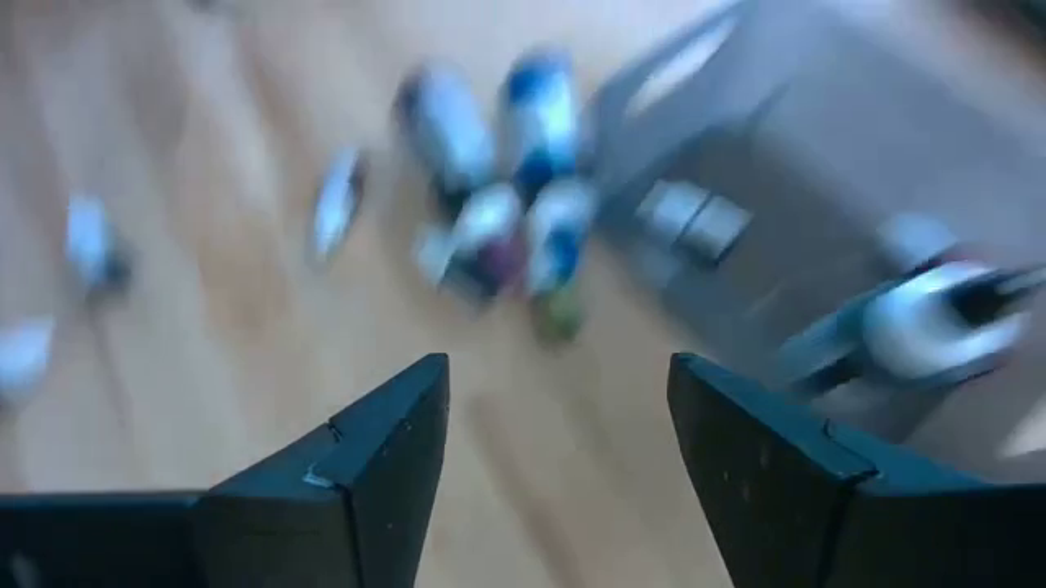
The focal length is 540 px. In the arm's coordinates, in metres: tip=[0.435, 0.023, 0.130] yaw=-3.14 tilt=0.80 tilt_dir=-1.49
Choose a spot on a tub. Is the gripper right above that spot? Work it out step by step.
Tub: pixel (785, 149)
Where the gripper would land: (568, 468)
Error right in the picture ≈ 0.125 m
Error up in the picture ≈ 0.168 m
Picture right, in the arm's axes = (cos(yaw), sin(yaw)) = (cos(-3.14), sin(-3.14)) = (-1.000, -0.002)
Picture up, in the arm's axes = (-sin(yaw), cos(yaw)) = (0.002, -1.000)
Move = error right × picture right + error up × picture up = 0.125 × (-1.000, -0.002) + 0.168 × (0.002, -1.000) = (-0.125, -0.168) m
Goal = tip + move = (0.435, 0.023) + (-0.125, -0.168) = (0.310, -0.145) m
Length of the move = √((-0.125)² + (-0.168)²) = 0.209 m
Lined up (within 0.02 m)? 0.209 ≥ 0.02, so no
